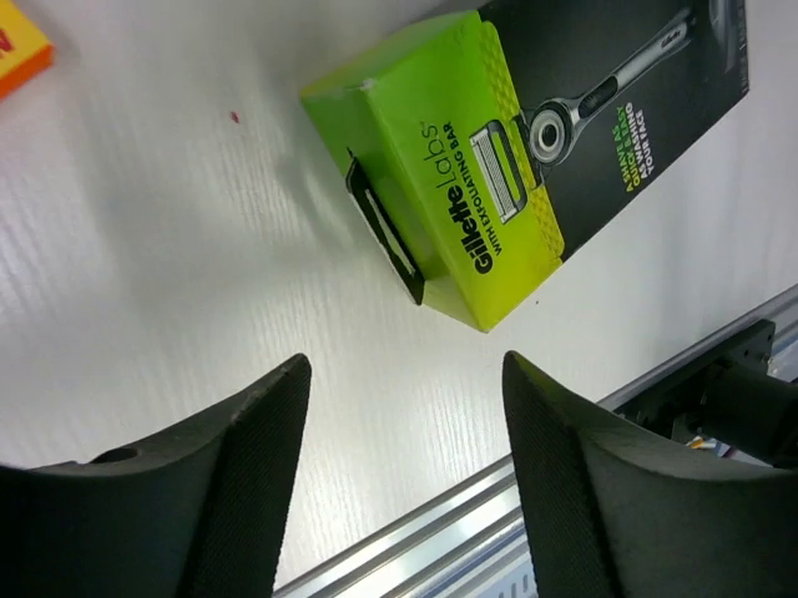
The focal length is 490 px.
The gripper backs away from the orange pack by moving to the right.
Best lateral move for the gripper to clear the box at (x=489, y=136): left.
